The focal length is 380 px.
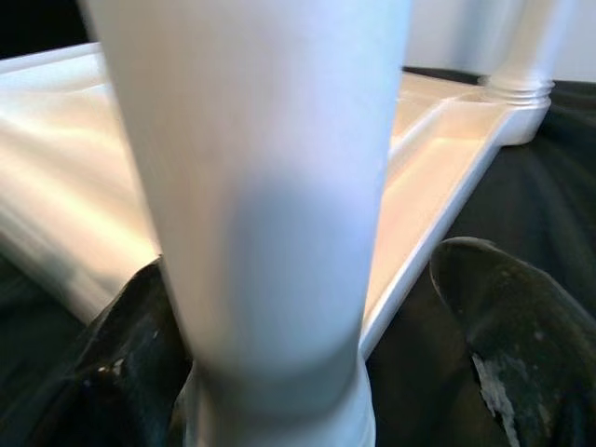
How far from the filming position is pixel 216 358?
67 mm

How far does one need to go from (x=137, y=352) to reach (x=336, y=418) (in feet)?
0.14

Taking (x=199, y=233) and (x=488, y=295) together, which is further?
(x=488, y=295)

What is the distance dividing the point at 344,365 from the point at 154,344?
1.41 inches

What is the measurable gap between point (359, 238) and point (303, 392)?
0.03 metres

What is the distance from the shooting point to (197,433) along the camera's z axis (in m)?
0.08

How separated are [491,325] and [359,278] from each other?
0.03 m

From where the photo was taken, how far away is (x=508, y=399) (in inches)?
2.76

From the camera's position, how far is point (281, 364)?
6.2 cm

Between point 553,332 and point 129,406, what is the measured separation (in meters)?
0.07

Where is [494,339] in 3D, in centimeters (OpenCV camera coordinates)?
(3.8, 2.3, 7.3)

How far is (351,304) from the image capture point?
0.07m

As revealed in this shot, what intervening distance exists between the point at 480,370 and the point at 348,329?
0.099 ft

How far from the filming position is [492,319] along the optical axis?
0.245 ft

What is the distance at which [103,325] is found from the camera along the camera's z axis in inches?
2.50

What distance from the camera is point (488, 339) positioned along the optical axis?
0.244 feet

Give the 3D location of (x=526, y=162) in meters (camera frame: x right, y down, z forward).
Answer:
(0.181, -0.045, 0.299)

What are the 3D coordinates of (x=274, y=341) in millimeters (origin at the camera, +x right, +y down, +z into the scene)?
(-4, 20, 61)

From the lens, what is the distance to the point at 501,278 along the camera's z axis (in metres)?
0.07
